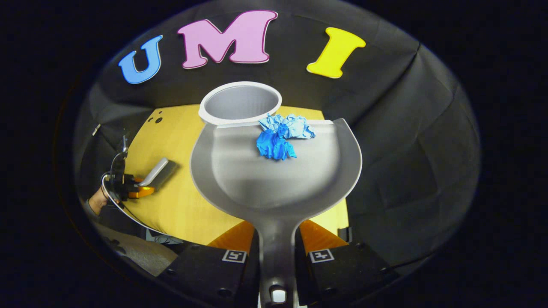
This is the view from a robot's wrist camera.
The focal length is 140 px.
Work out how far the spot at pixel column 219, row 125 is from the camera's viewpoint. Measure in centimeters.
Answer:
Approximately 19.7 centimeters.
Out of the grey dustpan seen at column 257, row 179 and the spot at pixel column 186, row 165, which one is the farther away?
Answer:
It's the spot at pixel column 186, row 165.
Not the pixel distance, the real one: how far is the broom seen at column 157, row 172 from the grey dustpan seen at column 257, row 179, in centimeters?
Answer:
My estimate is 22.5 centimeters.
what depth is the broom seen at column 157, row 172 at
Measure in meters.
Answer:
Maybe 0.207 meters.
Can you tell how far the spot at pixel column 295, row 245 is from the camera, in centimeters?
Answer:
It's roughly 8.4 centimeters from the lens.
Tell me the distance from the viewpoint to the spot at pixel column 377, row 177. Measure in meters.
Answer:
That's 0.432 meters.
